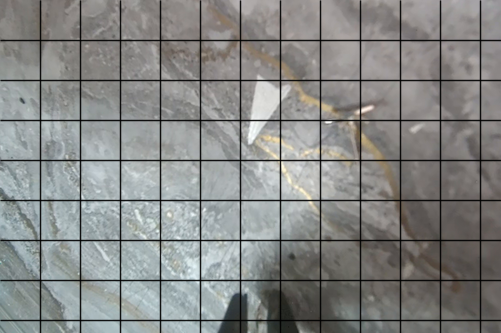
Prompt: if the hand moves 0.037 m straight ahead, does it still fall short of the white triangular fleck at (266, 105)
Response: no

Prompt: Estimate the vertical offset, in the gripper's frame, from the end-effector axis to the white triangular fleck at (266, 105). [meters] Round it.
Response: 0.06 m up

